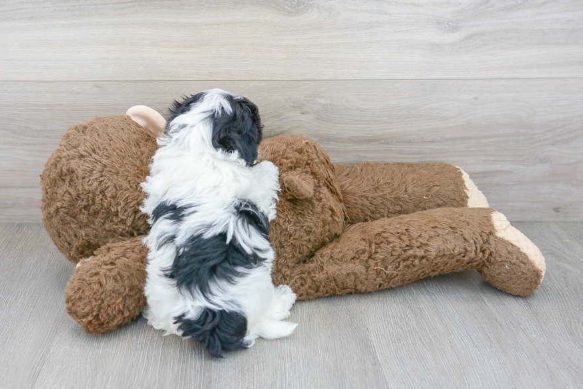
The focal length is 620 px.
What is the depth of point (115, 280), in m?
0.658
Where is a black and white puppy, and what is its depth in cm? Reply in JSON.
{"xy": [213, 227], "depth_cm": 62.9}
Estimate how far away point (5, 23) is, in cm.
81.3
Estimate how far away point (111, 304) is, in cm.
64.9
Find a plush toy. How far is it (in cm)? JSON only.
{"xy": [302, 234], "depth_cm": 71.9}
